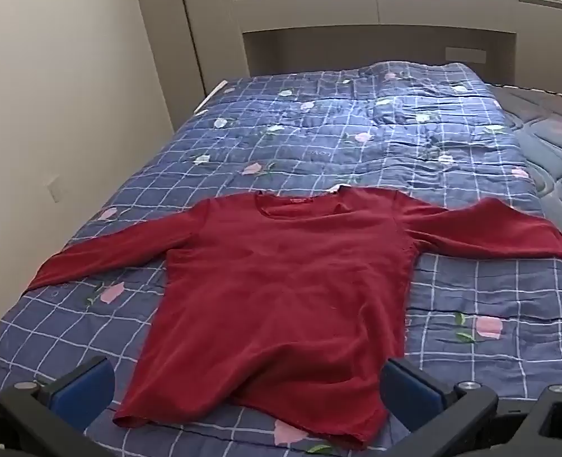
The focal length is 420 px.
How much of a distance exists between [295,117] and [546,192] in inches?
28.39

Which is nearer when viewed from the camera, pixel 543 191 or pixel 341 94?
pixel 543 191

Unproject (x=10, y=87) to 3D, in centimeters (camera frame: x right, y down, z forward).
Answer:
(-103.6, -58.0, 131.5)

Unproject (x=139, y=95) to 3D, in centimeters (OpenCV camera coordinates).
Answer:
(-75.8, -74.0, 211.2)

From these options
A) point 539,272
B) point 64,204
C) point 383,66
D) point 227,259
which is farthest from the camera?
point 64,204

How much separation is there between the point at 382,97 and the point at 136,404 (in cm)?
113.3

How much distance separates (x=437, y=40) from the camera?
6.946 ft

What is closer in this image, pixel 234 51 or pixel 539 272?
pixel 539 272

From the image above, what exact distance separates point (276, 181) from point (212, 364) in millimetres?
493

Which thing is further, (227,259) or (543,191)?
(543,191)

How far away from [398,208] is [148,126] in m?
1.833

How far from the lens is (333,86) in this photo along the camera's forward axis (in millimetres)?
1412

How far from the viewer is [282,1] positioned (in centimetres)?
183.6

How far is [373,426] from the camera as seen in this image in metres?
0.409

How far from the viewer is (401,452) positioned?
0.211 ft

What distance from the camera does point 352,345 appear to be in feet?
1.660

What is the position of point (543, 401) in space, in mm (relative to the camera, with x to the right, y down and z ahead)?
(61, 37, 75)

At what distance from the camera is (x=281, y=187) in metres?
0.888

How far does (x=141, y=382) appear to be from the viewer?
0.512 m

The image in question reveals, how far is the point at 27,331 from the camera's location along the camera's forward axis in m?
0.622

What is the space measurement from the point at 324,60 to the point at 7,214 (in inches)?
73.79

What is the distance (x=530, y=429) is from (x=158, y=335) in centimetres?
57.3

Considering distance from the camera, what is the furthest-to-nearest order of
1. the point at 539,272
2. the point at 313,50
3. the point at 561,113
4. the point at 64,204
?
the point at 313,50
the point at 64,204
the point at 561,113
the point at 539,272
